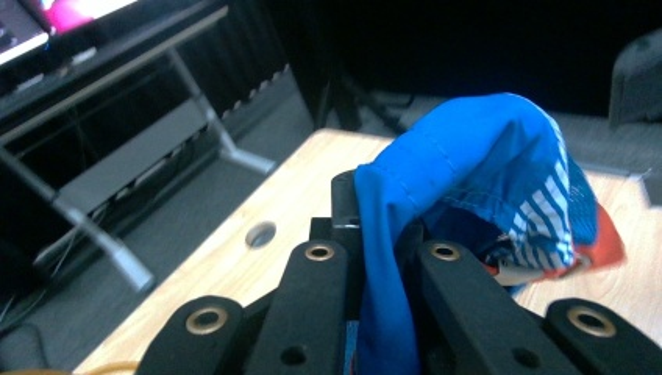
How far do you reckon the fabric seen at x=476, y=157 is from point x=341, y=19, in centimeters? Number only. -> 160.2
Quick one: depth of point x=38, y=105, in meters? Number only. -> 0.841
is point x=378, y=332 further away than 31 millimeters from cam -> yes
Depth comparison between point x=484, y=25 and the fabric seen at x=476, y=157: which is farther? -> point x=484, y=25
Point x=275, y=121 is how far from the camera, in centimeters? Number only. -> 209.3
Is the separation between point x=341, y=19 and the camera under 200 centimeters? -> yes
